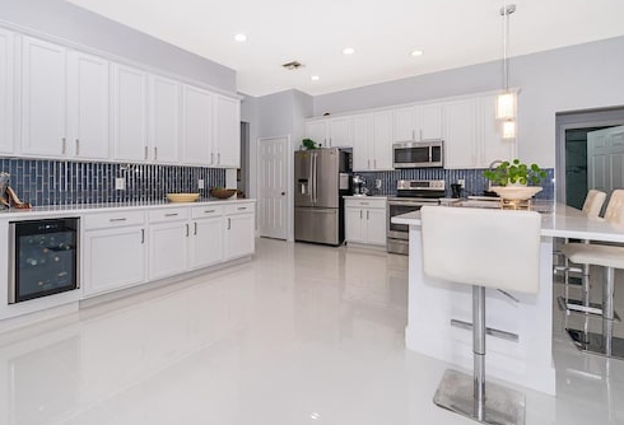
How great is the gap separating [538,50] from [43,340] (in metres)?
6.39

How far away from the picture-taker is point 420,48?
4542 millimetres

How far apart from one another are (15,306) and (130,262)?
0.92 m

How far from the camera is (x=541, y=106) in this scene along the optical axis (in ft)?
16.1

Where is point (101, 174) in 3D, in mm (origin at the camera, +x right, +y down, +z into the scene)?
(-2313, -413, 3464)

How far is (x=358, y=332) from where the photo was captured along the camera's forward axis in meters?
2.60

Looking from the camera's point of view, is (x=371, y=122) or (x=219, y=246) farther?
(x=371, y=122)

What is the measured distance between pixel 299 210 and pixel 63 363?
4582 millimetres

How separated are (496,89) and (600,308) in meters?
3.41

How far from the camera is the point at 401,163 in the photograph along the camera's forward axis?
5632 mm

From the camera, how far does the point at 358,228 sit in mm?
5819

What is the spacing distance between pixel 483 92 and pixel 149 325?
17.2 feet

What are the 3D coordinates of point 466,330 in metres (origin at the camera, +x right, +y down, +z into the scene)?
(0.92, 0.70, 2.15)

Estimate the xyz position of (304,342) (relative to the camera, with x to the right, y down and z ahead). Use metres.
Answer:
(-0.06, 0.91, 2.39)

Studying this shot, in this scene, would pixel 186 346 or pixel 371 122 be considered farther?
pixel 371 122

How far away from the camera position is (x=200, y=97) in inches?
166

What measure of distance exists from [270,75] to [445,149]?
9.79 feet

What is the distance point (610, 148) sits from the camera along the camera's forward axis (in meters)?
4.88

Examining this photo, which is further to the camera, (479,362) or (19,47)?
(19,47)

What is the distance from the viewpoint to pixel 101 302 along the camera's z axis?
9.76 ft

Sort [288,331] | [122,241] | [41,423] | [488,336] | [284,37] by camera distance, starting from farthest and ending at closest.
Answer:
1. [284,37]
2. [122,241]
3. [288,331]
4. [488,336]
5. [41,423]

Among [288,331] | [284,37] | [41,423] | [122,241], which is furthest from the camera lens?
[284,37]

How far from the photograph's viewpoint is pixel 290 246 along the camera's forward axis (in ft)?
19.8
